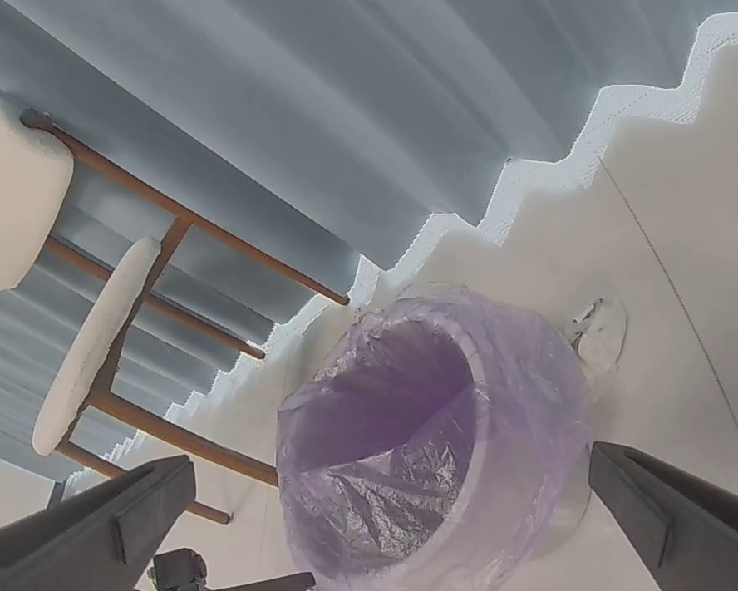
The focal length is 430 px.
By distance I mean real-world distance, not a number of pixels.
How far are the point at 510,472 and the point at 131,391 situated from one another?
1.39 meters

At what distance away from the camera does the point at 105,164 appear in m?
0.67

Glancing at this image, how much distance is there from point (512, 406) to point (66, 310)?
3.717 ft

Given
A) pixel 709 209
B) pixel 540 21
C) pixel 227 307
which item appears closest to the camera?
pixel 709 209

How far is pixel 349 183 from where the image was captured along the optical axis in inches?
28.92

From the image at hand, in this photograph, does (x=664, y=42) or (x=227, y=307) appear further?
(x=227, y=307)

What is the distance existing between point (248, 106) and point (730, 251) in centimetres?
68.1

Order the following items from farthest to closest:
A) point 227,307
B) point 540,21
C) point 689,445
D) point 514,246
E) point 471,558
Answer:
point 227,307, point 514,246, point 540,21, point 689,445, point 471,558

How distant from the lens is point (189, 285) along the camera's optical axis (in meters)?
0.97

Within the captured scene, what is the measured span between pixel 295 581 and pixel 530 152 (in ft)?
2.05

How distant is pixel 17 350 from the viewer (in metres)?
1.21

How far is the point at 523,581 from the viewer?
40.1cm

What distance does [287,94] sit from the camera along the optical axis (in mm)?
628

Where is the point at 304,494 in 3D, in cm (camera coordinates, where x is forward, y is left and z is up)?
(34.8, 5.5, -16.7)

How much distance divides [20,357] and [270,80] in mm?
1325

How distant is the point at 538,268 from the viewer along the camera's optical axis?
1.934 ft

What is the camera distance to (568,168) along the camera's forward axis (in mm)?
621

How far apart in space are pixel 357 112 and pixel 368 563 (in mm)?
501

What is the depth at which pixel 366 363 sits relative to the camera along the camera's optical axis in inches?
15.74

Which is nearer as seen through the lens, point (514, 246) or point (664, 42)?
point (664, 42)

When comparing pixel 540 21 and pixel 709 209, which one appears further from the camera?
pixel 540 21

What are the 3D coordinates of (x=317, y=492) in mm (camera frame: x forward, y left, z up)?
(343, 44, -163)

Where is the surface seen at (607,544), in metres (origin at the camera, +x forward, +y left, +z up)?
(0.357, -0.228, -0.250)
